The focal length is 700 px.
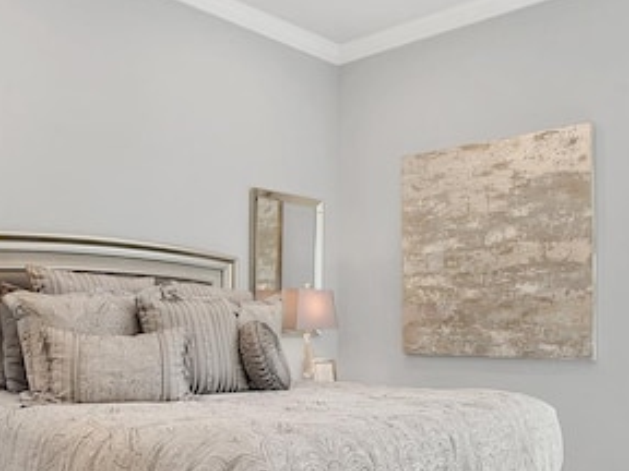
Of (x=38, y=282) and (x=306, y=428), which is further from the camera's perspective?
(x=38, y=282)

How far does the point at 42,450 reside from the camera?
2201mm

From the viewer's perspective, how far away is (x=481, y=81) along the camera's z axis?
175 inches

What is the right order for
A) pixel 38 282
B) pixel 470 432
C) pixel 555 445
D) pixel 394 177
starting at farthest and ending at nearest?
pixel 394 177, pixel 38 282, pixel 555 445, pixel 470 432

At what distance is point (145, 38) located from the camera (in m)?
4.17

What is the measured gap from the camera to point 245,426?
185 cm

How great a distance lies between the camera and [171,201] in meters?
4.19

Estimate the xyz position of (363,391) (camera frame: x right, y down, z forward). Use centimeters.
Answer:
(22, 69, 302)

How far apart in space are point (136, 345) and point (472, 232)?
2.29 meters

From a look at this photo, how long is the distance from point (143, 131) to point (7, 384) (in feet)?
5.45

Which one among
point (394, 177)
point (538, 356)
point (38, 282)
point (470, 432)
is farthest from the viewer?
point (394, 177)

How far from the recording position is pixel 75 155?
378 centimetres

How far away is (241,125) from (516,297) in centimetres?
204

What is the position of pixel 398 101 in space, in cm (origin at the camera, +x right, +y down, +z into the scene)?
(59, -90, 490)

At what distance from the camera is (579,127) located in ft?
12.8

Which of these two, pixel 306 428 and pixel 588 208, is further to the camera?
pixel 588 208

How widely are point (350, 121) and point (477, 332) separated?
189 centimetres

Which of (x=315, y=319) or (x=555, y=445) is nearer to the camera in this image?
(x=555, y=445)

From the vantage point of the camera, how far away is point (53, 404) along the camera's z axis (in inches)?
102

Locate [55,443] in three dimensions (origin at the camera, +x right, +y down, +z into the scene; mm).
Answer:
(-789, 646, 2161)

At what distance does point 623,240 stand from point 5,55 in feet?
10.6

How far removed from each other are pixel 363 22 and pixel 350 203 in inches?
47.9

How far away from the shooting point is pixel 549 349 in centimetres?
384
